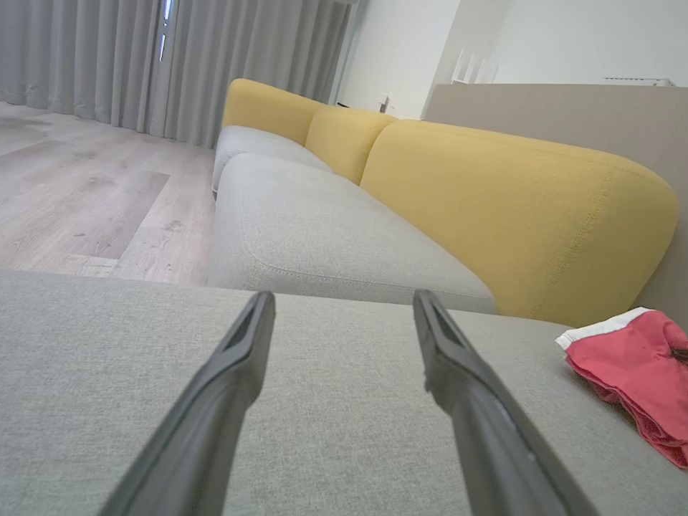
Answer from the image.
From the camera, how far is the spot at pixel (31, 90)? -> 105 inches
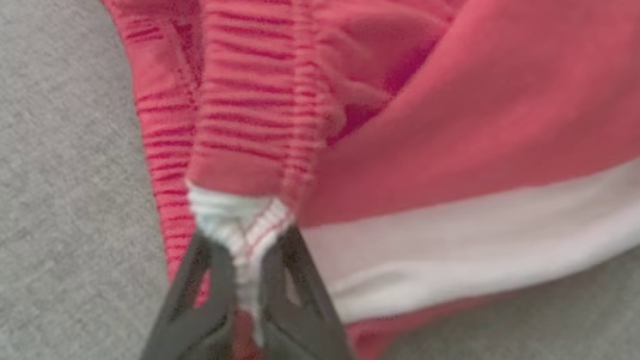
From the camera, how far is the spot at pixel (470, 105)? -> 5 inches
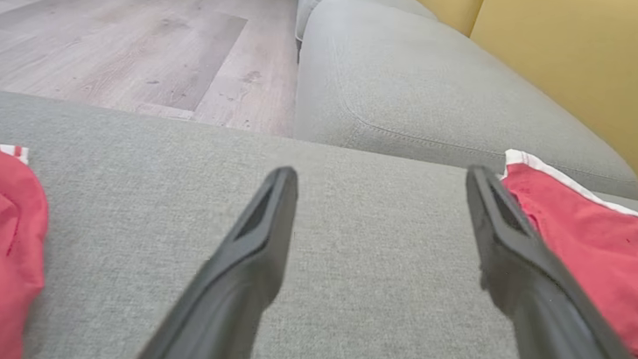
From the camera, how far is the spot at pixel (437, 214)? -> 13 inches
